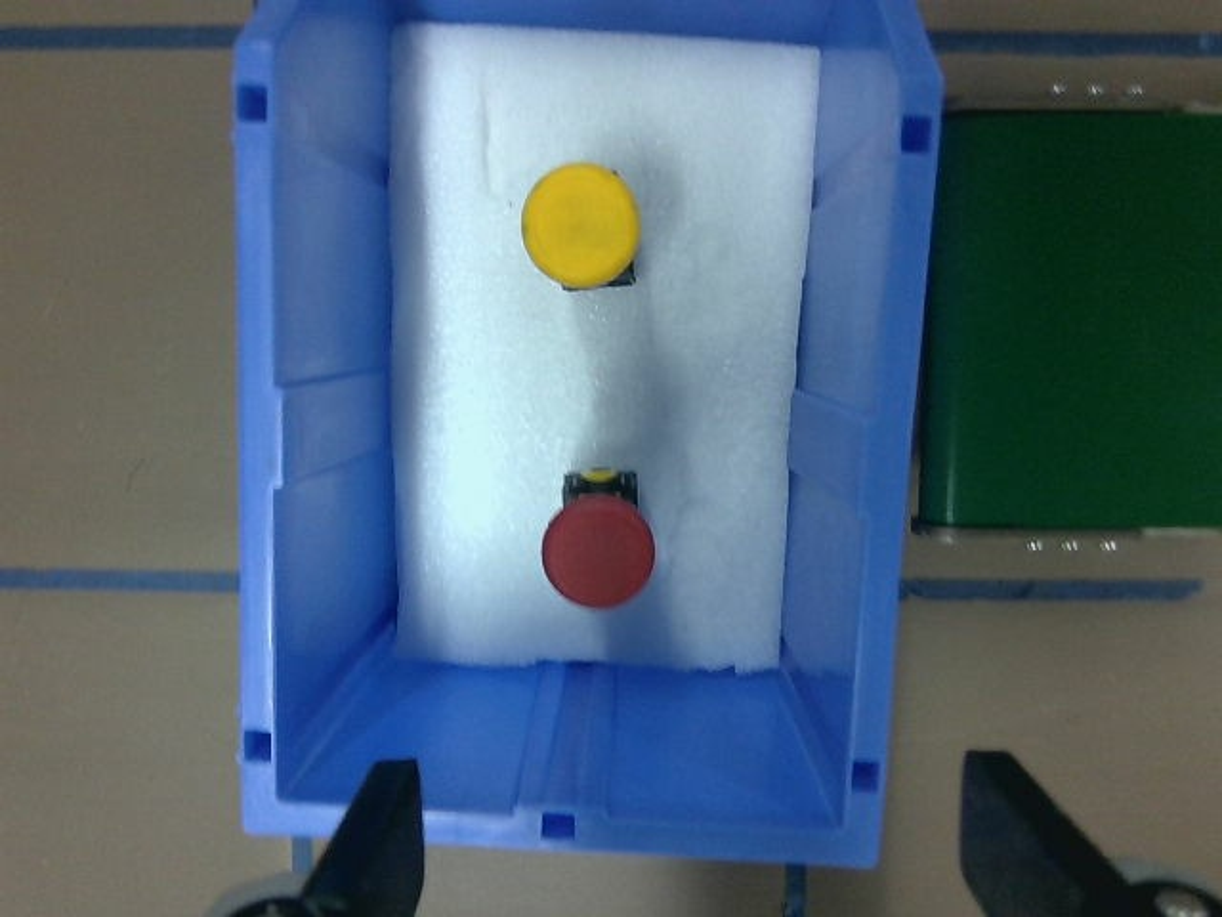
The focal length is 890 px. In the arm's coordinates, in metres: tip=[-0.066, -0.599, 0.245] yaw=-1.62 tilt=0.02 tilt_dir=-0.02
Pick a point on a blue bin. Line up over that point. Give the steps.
Blue bin: pixel (579, 755)
Spot straight below the gripper: (650, 550)
Gap right in the picture ≈ -0.028 m
Gap up in the picture ≈ -0.059 m
Picture right, in the arm's axes = (cos(yaw), sin(yaw)) = (cos(-1.62), sin(-1.62)) = (-0.049, -0.999)
Picture up, in the arm's axes = (-sin(yaw), cos(yaw)) = (0.999, -0.049)
Move = gap right * picture right + gap up * picture up = -0.028 * (-0.049, -0.999) + (-0.059) * (0.999, -0.049) = (-0.058, 0.031) m
Goal = tip + move = (-0.066, -0.599) + (-0.058, 0.031) = (-0.124, -0.568) m
Length of the move = sqrt((-0.058)^2 + 0.031^2) = 0.066 m
Lined up already (within 0.02 m)? 0.066 >= 0.02, so no
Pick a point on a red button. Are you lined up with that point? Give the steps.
Red button: pixel (596, 543)
Spot straight below the gripper: (650, 550)
Gap right in the picture ≈ -0.020 m
Gap up in the picture ≈ 0.018 m
Picture right, in the arm's axes = (cos(yaw), sin(yaw)) = (cos(-1.62), sin(-1.62)) = (-0.049, -0.999)
Picture up, in the arm's axes = (-sin(yaw), cos(yaw)) = (0.999, -0.049)
Move = gap right * picture right + gap up * picture up = -0.020 * (-0.049, -0.999) + 0.018 * (0.999, -0.049) = (0.019, 0.019) m
Goal = tip + move = (-0.066, -0.599) + (0.019, 0.019) = (-0.047, -0.580) m
Length of the move = sqrt(0.019^2 + 0.019^2) = 0.027 m
Lined up (within 0.02 m)? 0.027 >= 0.02, so no
